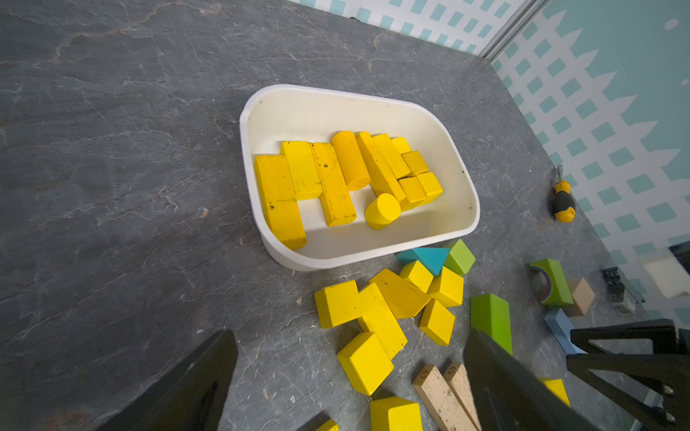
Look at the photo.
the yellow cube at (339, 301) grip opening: 3.9 cm
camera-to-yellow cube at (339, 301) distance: 20.0 cm
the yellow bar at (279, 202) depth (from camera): 22.3 cm
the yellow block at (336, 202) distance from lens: 24.9 cm
